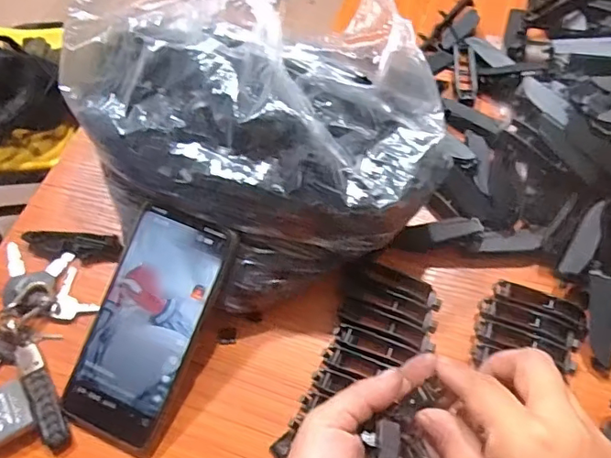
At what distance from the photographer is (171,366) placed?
1.255 ft

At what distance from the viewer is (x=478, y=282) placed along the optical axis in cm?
44.0

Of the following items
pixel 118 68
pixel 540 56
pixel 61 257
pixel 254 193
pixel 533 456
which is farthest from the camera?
pixel 540 56

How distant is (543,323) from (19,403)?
0.385 metres

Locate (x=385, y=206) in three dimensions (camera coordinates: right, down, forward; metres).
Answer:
(0.055, -0.015, 0.369)

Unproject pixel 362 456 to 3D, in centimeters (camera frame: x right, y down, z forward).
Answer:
(3.1, 12.2, 29.0)

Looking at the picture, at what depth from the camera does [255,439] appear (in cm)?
39.4

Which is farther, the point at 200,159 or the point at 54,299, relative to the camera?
the point at 54,299

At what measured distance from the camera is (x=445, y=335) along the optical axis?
417 millimetres

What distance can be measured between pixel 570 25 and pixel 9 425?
24.52 inches

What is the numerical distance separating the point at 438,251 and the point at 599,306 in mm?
123

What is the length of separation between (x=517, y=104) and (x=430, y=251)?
18.7 centimetres

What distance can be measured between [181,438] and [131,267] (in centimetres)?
12.9

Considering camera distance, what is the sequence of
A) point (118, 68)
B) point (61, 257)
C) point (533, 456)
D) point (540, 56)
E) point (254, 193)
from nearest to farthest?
point (533, 456) < point (254, 193) < point (118, 68) < point (61, 257) < point (540, 56)

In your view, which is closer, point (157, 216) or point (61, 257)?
point (157, 216)

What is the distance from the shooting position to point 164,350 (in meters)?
0.383

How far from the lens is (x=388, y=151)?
0.384m

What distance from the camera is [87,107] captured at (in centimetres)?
41.3

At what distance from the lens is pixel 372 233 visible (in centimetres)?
38.9

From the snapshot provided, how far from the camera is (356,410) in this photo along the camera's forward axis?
0.289 metres

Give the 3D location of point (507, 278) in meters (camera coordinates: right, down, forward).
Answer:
(0.165, 0.040, 0.438)

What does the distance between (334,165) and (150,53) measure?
16.1 cm

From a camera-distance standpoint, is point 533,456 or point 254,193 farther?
point 254,193
